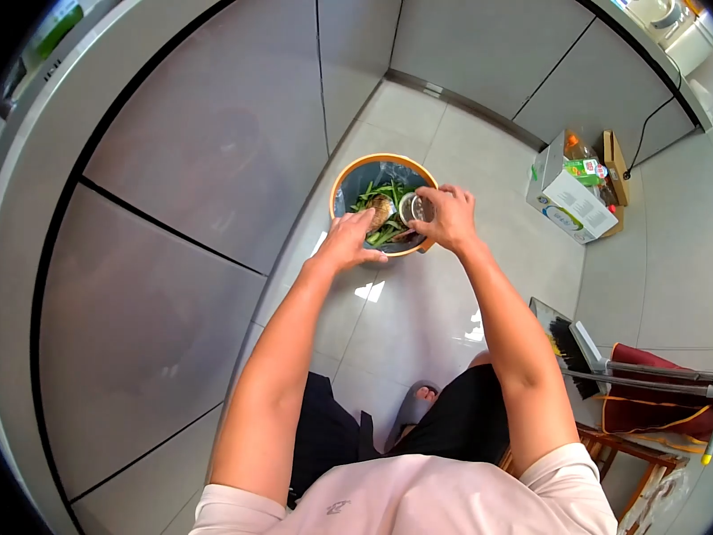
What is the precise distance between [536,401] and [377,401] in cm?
55.3

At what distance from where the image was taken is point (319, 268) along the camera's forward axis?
0.442 m

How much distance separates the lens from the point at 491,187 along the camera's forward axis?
0.903 metres

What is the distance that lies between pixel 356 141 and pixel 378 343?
2.254ft

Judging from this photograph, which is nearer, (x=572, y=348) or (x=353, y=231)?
(x=353, y=231)

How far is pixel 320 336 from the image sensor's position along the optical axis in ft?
2.597

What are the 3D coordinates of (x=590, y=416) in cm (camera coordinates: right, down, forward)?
(72.8, 47.7, 52.3)

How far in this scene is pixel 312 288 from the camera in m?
0.412

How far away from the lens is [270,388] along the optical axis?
0.966 ft

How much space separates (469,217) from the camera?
47.3cm

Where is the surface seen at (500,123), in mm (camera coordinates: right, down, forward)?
(583, -605, 906)

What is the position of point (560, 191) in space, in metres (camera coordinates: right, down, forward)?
(0.701, -0.268, 0.731)

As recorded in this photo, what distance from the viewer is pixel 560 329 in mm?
625

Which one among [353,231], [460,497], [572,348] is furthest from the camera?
[572,348]

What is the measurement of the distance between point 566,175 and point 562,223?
9.53 inches

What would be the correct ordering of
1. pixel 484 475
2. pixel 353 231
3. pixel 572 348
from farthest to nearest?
1. pixel 572 348
2. pixel 353 231
3. pixel 484 475

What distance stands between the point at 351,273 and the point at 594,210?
35.71 inches

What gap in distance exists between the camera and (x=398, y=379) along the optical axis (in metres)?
0.768

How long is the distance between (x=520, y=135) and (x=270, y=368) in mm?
1188

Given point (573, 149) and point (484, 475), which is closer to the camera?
point (484, 475)

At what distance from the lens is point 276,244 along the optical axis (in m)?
0.744

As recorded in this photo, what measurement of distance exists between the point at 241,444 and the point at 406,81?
1239 millimetres
